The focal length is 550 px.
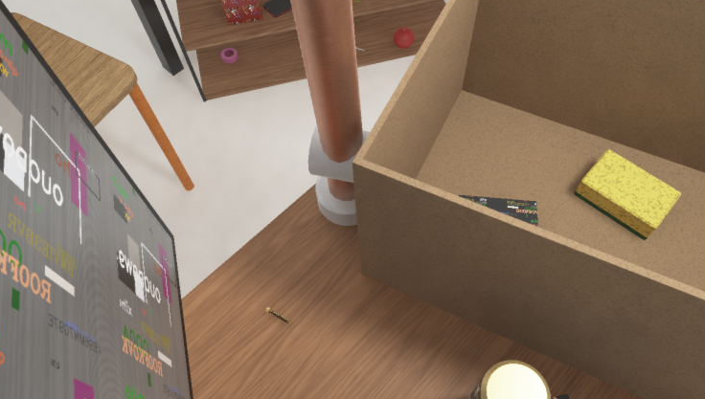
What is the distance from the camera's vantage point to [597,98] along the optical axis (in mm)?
638

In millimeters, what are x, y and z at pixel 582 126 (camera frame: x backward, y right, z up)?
(-684, 290, 91)

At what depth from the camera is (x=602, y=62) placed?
59.6 centimetres

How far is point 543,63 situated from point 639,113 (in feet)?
0.41

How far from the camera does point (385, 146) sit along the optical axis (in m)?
0.47

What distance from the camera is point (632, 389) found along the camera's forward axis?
52.3 centimetres

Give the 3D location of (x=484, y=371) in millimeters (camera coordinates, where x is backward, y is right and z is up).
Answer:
(-549, 133, -174)

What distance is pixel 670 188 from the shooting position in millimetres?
607

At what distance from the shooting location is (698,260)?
0.59m

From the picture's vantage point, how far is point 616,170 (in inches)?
24.46

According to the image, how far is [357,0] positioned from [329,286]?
1.25 meters

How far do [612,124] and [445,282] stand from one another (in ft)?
1.03

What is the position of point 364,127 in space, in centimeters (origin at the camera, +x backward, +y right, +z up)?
(-168.7, 3.8, 21.9)

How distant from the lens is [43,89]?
1.053 ft

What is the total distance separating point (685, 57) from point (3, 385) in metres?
0.61

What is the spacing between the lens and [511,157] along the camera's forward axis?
67.5 centimetres
